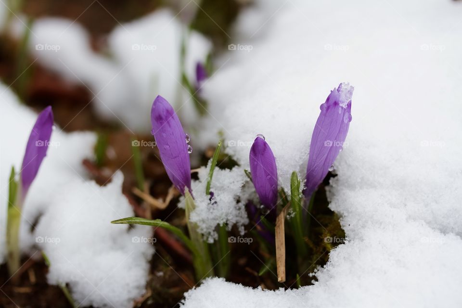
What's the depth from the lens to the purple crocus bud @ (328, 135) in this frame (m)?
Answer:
0.163 metres
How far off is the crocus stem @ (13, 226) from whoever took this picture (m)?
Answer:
0.196 metres
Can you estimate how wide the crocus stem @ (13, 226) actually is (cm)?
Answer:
0.5 centimetres
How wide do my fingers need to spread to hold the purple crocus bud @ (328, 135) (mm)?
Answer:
10 millimetres
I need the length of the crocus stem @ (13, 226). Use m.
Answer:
0.042 metres
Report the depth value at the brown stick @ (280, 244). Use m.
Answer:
0.178 metres
